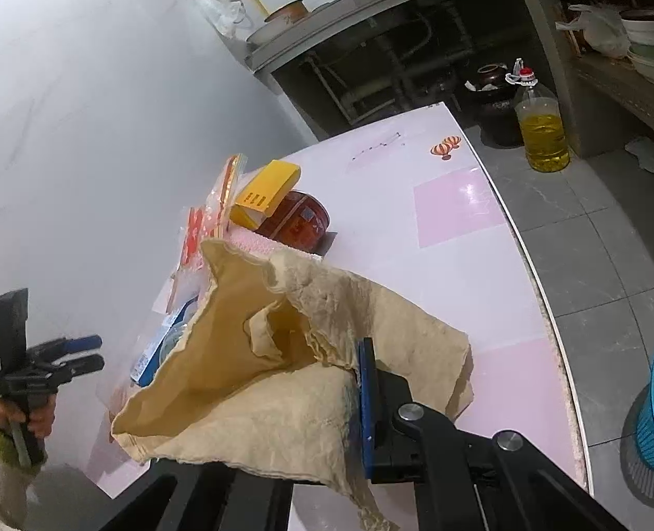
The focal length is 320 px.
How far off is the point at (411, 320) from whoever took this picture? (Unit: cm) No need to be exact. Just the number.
15
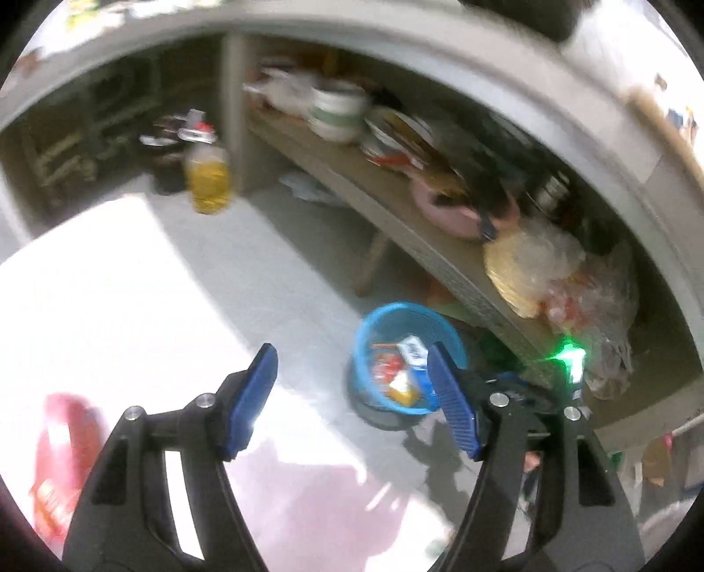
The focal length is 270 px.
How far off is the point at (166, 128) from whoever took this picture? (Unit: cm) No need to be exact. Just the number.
72
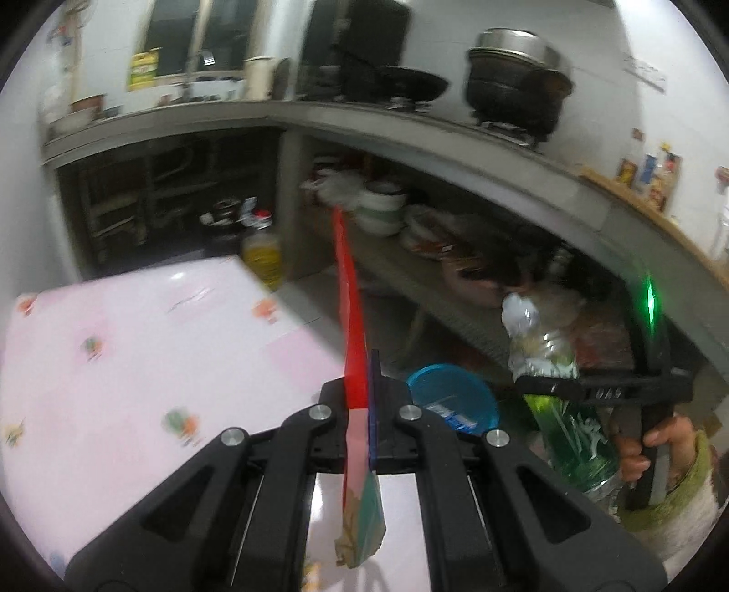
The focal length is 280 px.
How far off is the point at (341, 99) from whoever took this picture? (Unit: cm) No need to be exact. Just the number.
91
